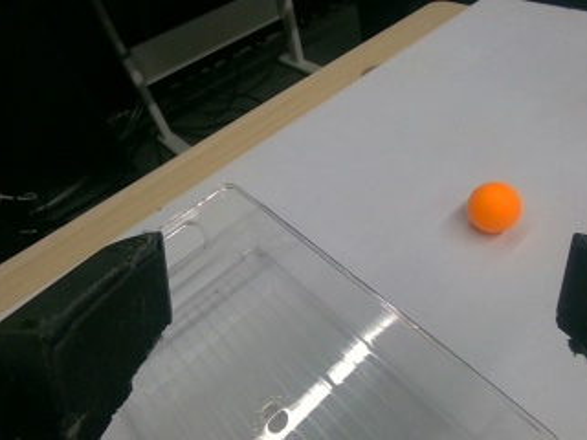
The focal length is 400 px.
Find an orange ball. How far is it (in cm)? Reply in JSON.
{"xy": [494, 206], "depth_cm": 30.5}
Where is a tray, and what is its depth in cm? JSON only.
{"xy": [288, 360], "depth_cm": 28.5}
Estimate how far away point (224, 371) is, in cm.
28.7
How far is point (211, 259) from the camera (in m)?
0.362
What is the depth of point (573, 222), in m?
0.326
